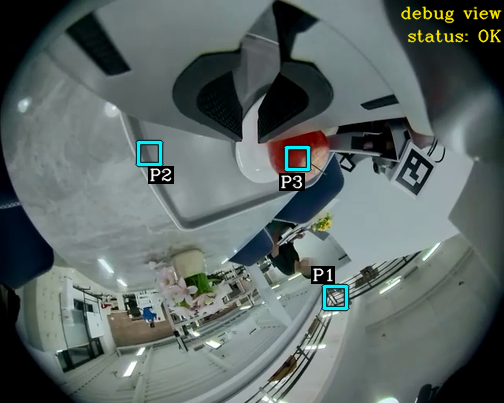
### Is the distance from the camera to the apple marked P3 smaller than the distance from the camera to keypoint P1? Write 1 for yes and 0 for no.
1

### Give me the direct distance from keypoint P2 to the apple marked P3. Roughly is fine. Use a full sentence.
Between keypoint P2 and the apple marked P3, the distance is 159 mm.

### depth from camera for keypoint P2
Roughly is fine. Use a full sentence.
Relative to the camera, keypoint P2 sits at a depth of 97 mm.

